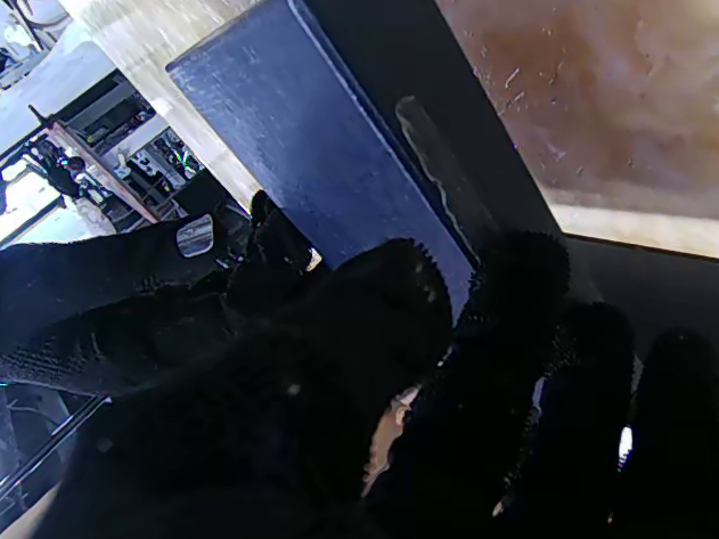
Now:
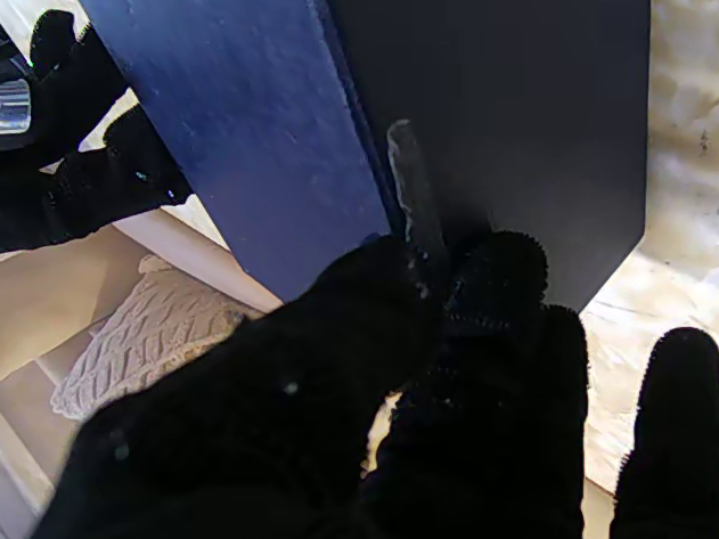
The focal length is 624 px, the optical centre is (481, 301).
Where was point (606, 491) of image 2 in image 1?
out of view
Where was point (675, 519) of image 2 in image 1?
on the gripper
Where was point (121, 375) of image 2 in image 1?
hidden
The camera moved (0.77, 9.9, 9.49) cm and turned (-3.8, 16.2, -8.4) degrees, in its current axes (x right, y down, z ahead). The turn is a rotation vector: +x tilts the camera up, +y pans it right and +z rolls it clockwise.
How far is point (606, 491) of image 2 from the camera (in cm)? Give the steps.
In image 1: out of view, so can't triangulate
Depth by eye ≈ 39.6 cm
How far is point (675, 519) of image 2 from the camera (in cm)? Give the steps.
In image 1: it moves with the camera, so can't triangulate
Depth by eye ≈ 11.6 cm
